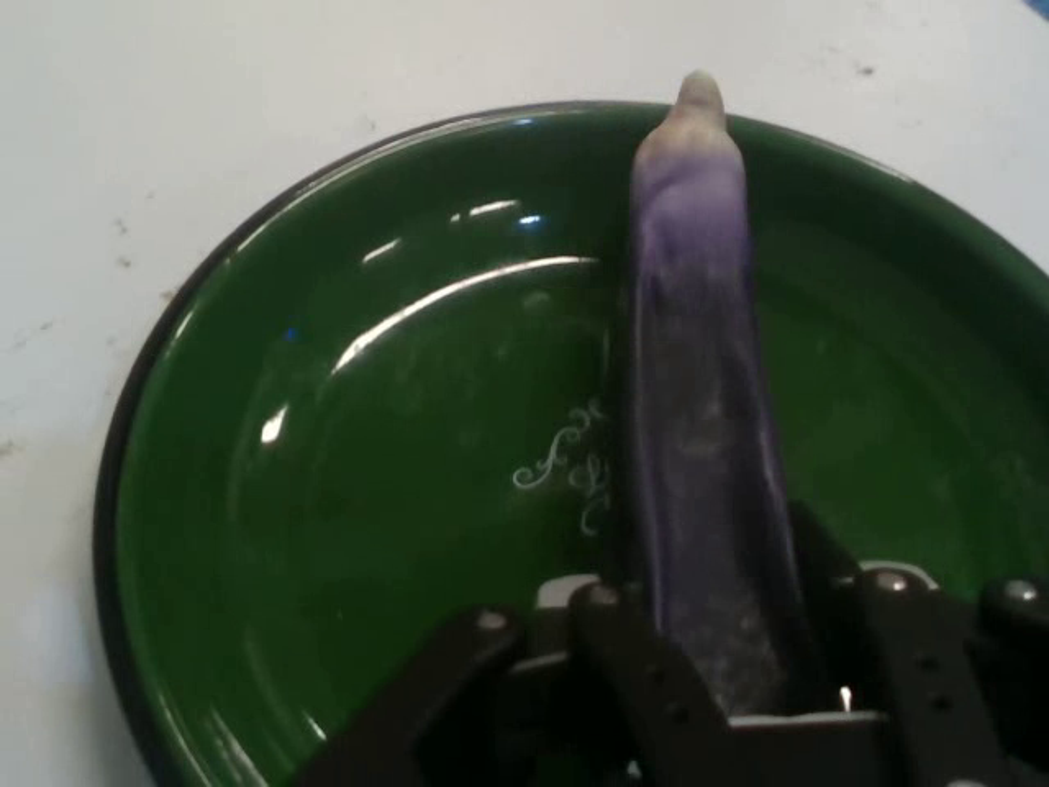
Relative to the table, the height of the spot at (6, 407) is 0.0 cm.
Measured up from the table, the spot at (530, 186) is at 2.2 cm.
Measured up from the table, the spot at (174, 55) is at 0.0 cm.
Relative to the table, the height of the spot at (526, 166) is 2.6 cm.
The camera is 20.2 cm above the table.
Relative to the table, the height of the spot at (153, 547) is 2.8 cm.
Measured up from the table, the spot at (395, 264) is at 1.6 cm.
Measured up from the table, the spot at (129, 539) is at 3.2 cm.
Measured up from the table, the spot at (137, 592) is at 3.1 cm.
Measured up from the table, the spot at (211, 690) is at 2.4 cm.
